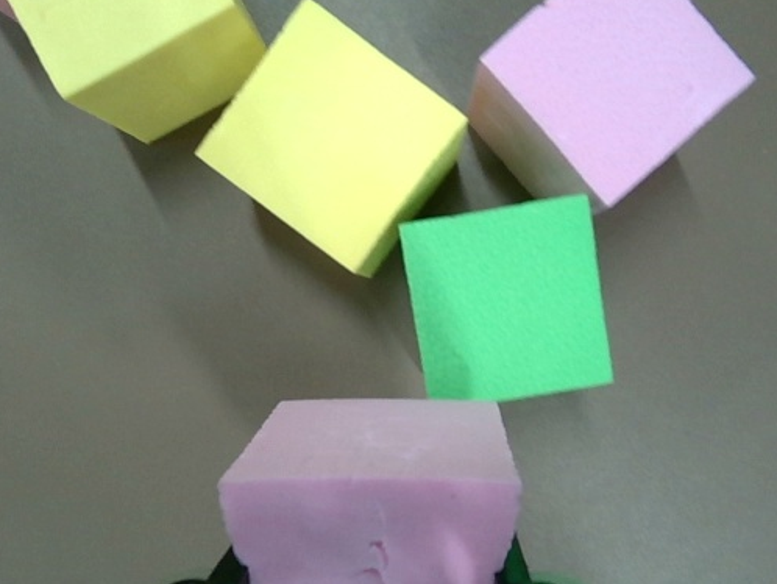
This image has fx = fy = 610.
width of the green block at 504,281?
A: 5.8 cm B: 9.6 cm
A
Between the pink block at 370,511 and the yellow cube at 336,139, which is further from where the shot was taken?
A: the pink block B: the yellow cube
B
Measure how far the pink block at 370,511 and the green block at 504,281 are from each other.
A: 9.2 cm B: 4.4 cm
A
